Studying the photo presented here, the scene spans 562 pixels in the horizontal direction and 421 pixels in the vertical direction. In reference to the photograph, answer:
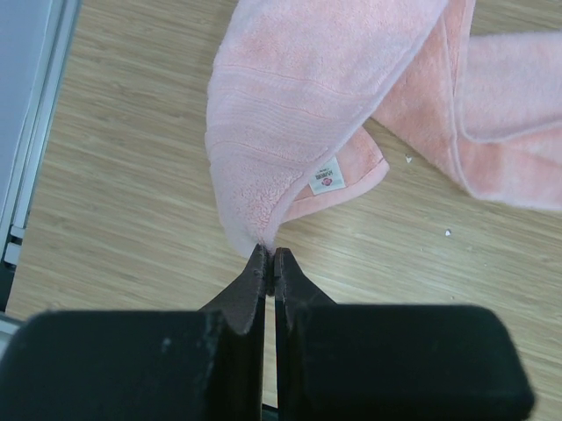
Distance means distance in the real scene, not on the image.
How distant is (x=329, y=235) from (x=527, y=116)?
0.649ft

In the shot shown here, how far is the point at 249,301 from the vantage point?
88 mm

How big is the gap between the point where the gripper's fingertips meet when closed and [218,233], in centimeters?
18.6

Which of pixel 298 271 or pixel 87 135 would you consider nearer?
pixel 298 271

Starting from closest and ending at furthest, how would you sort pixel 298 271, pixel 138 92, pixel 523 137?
pixel 298 271 → pixel 523 137 → pixel 138 92

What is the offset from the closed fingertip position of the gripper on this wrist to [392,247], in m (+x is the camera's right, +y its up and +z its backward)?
(0.105, -0.014, -0.167)

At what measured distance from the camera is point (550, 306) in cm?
31.0

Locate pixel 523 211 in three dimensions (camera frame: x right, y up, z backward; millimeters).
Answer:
(217, 1, -306)

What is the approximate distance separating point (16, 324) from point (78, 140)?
0.651ft

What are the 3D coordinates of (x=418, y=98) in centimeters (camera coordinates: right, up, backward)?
(11.5, 9.6, -29.0)

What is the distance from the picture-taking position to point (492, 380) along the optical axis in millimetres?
30

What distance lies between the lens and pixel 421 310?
3.5 centimetres

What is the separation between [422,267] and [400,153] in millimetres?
106

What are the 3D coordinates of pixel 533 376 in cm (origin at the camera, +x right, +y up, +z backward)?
(23.3, -15.2, -31.5)

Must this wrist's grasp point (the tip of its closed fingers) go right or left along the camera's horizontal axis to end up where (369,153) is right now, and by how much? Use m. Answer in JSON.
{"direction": "right", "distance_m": 0.081}

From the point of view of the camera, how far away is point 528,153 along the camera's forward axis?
29.5cm

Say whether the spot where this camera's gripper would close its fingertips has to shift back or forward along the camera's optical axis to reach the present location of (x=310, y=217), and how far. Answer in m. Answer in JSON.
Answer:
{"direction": "forward", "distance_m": 0.171}

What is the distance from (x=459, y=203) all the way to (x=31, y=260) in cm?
41.7

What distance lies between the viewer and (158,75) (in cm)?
32.1

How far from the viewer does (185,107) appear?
32.1 centimetres

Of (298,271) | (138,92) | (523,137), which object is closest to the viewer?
(298,271)

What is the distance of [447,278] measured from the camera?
31.5cm

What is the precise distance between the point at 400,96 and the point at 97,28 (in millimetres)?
287

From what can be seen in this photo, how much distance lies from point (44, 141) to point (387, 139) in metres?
0.334

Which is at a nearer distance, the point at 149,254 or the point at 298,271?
the point at 298,271

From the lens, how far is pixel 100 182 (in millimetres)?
332
